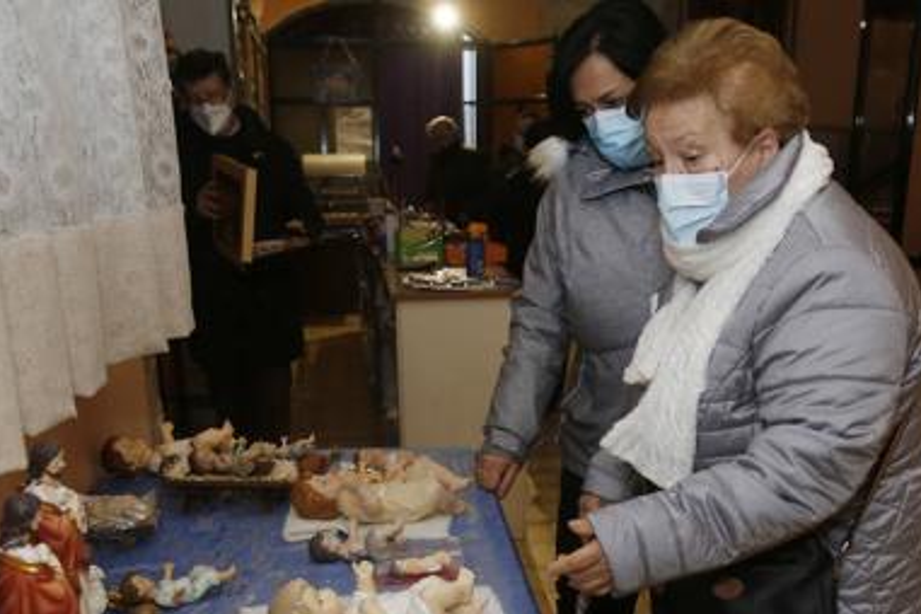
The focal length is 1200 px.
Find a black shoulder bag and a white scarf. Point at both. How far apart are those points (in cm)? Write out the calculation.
Black shoulder bag: at (765, 595), depth ≈ 150.0 cm
White scarf: at (702, 327), depth ≈ 148.4 cm
Difference across the image ≈ 34.4 cm
Depth difference = 150.0 − 148.4 = 1.6 cm
Distance = √(difference across the image² + depth difference²) = √(34.4² + 1.6²) = 34.4 cm
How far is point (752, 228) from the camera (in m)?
1.454
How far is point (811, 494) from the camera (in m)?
1.403
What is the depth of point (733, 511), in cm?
142.7
